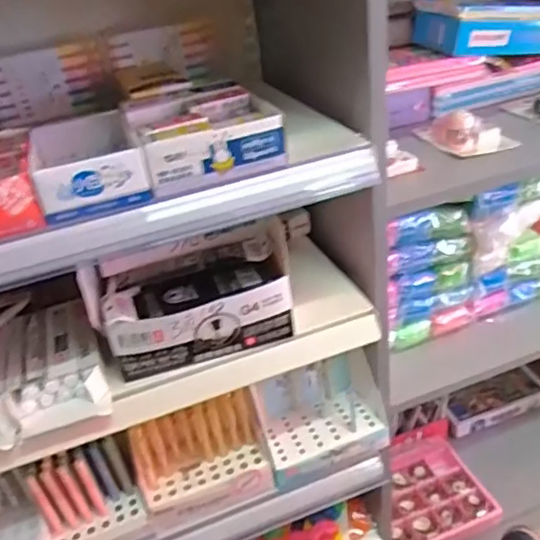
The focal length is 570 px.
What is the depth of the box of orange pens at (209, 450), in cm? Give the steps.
Edges: (134, 470), (260, 436)
Real size ≈ 16.5 cm
Apparent size = √((260 − 134)² + (470 − 436)²) = 131 px
Distance = focal length × real size / apparent size = 570 × 16.5 / 131 = 71.8 cm
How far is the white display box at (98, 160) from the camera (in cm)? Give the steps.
Edges: (32, 180), (141, 152)
Real size ≈ 10.5 cm
Apparent size = √((141 − 32)² + (180 − 152)²) = 113 px
Distance = focal length × real size / apparent size = 570 × 10.5 / 113 = 53.0 cm
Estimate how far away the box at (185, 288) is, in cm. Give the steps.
Edges: (91, 324), (289, 269)
Real size ≈ 22.5 cm
Apparent size = √((289 − 91)² + (324 − 269)²) = 205 px
Distance = focal length × real size / apparent size = 570 × 22.5 / 205 = 62.6 cm
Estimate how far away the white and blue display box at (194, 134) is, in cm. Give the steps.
Edges: (141, 151), (283, 115)
Real size ≈ 14.6 cm
Apparent size = √((283 − 141)² + (151 − 115)²) = 146 px
Distance = focal length × real size / apparent size = 570 × 14.6 / 146 = 57.0 cm
